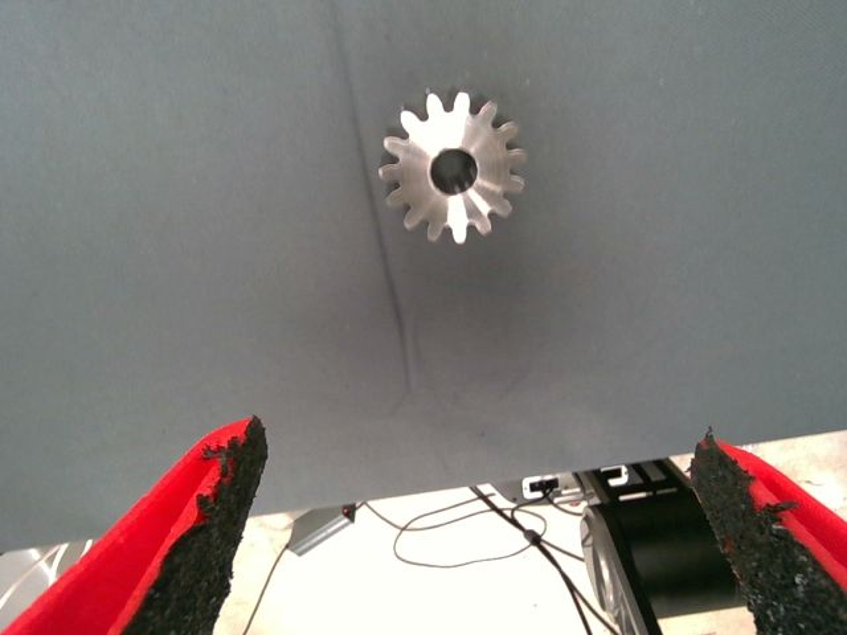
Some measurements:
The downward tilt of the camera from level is 62 deg.
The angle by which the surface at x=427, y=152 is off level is 3 deg.
